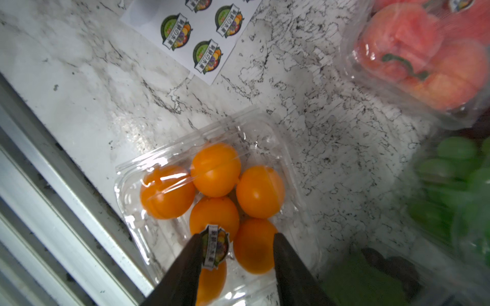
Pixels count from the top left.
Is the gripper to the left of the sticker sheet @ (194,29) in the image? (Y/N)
N

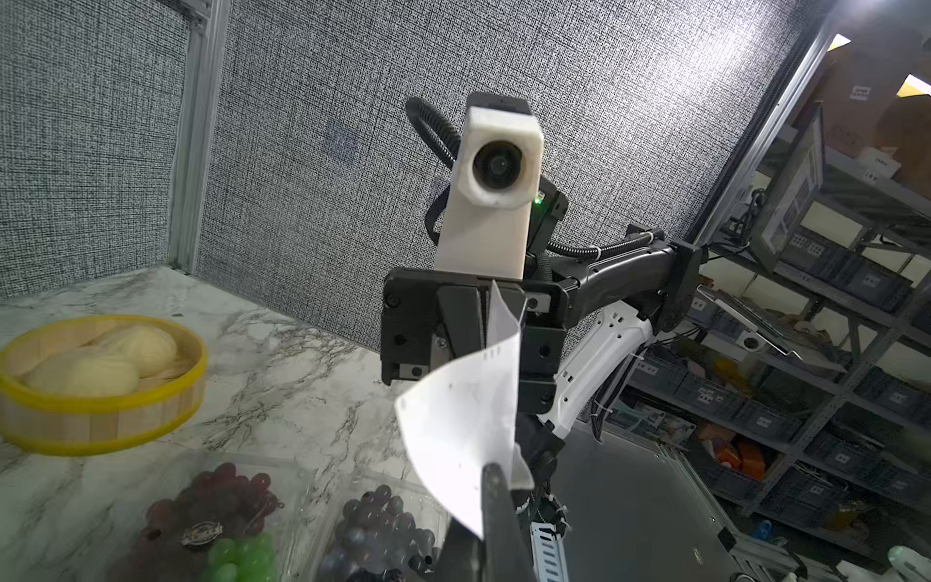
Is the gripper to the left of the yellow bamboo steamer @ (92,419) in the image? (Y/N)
N

